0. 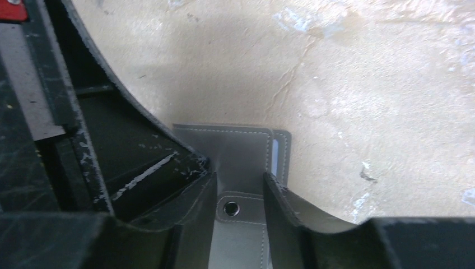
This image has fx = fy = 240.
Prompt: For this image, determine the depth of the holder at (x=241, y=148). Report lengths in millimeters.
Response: The depth is 154 mm.

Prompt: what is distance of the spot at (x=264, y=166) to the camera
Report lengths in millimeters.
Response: Roughly 153 mm from the viewpoint.

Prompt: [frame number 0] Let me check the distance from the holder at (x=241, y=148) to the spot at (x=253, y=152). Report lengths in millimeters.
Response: About 8 mm apart.

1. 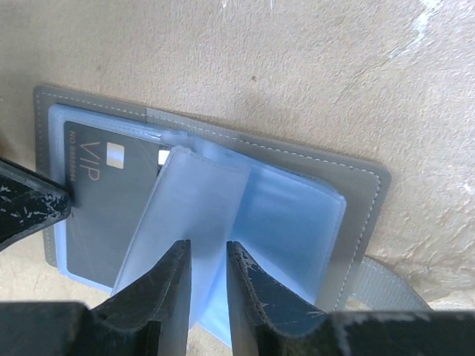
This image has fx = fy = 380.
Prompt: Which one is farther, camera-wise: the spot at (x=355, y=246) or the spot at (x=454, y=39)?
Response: The spot at (x=355, y=246).

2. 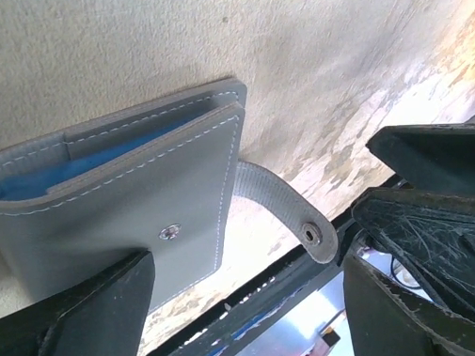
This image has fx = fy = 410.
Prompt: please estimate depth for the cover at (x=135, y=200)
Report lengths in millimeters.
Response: I'd estimate 116 mm.

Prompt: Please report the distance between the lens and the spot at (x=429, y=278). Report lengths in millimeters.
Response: Close to 134 mm.

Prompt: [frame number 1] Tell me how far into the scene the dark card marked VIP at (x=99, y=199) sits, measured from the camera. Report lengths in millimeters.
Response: Around 172 mm.

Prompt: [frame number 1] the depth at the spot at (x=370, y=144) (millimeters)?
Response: 144 mm from the camera.

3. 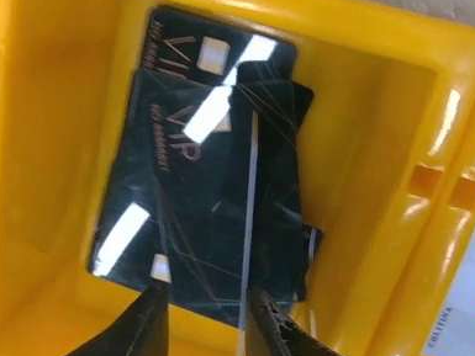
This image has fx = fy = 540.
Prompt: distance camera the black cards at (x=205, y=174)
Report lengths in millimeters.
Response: Approximately 198 mm.

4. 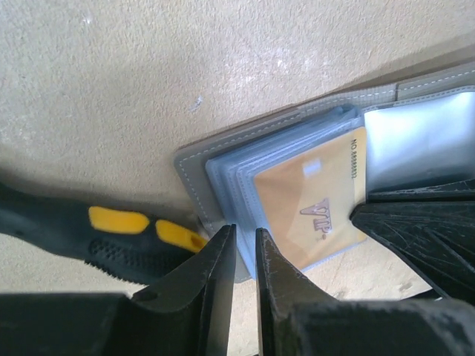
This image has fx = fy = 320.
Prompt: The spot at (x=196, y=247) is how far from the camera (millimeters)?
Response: Estimated at 145 mm.

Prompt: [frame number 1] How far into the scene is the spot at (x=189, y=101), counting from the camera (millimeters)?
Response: I'd say 157 mm.

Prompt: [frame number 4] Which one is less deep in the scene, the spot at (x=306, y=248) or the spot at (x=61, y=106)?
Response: The spot at (x=61, y=106) is in front.

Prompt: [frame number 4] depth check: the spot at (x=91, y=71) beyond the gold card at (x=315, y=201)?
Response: no

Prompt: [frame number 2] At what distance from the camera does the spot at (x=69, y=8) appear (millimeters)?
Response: About 87 mm from the camera.

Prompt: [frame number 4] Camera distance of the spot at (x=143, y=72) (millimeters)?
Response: 115 mm, roughly.

